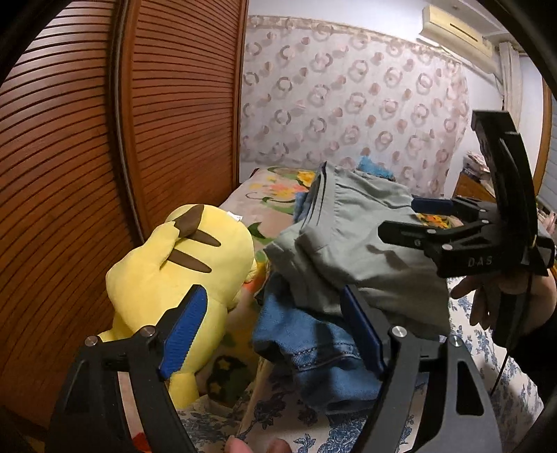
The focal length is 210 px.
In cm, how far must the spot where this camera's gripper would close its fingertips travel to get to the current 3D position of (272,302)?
0.9

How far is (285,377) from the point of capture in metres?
0.161

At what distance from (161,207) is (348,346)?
24.42 inches

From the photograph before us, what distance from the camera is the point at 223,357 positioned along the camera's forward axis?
0.395 m

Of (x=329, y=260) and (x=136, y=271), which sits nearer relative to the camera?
(x=329, y=260)

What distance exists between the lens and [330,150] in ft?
5.890

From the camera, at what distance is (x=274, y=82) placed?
5.161 ft

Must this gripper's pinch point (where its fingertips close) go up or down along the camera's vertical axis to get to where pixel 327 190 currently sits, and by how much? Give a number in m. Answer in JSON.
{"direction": "up", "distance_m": 0.083}

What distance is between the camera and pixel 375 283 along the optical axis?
11.9 cm

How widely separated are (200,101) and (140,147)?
0.330m

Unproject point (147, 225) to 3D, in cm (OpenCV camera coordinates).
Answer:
(-34.8, -2.8, 52.2)

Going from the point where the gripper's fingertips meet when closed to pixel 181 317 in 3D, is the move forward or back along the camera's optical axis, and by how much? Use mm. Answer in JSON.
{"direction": "back", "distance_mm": 50}

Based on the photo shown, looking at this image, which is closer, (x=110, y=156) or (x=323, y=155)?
(x=110, y=156)

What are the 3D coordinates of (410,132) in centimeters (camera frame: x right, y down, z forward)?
(122.0, -91.6, 148.1)

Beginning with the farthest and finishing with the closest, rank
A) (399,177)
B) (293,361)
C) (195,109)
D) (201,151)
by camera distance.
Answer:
(399,177), (201,151), (195,109), (293,361)

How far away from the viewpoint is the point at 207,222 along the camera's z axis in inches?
16.34

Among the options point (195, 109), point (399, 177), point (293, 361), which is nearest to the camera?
point (293, 361)

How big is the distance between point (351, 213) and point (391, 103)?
1.897 m

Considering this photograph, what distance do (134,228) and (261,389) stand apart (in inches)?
21.02

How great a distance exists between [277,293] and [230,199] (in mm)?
802

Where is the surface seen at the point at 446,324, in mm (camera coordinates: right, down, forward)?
(115, 59, 99)

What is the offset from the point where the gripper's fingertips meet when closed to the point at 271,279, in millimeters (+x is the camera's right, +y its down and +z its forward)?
(-2, -4, 20)

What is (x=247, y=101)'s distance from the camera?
172.9cm

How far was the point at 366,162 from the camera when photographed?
1734 mm

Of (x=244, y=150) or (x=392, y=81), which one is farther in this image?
(x=244, y=150)

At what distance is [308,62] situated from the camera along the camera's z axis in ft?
4.608

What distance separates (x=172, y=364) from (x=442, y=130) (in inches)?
90.04
